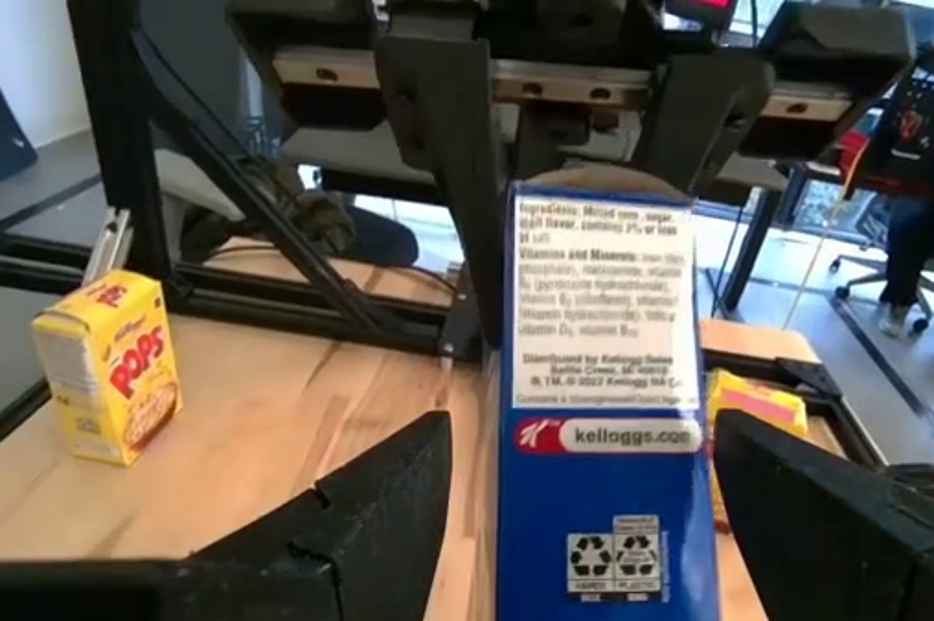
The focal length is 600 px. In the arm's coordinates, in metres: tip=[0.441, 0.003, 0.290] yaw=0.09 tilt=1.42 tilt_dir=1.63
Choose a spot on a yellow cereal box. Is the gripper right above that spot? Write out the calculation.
Yellow cereal box: at (103, 333)
Where the gripper would land: (591, 433)
Gap right in the picture ≈ -0.267 m
Gap up in the picture ≈ 0.254 m
Picture right, in the arm's axes = (cos(yaw), sin(yaw)) = (cos(0.09), sin(0.09)) = (0.996, 0.090)
Picture up, in the arm's axes = (-sin(yaw), cos(yaw)) = (-0.090, 0.996)
Move = gap right × picture right + gap up × picture up = -0.267 × (0.996, 0.090) + 0.254 × (-0.090, 0.996) = (-0.289, 0.229) m
New position = tip + move = (0.441, 0.003) + (-0.289, 0.229) = (0.152, 0.232) m
Length of the move = √((-0.289)² + 0.229²) = 0.369 m
Lined up (within 0.02 m)? 0.369 ≥ 0.02, so no
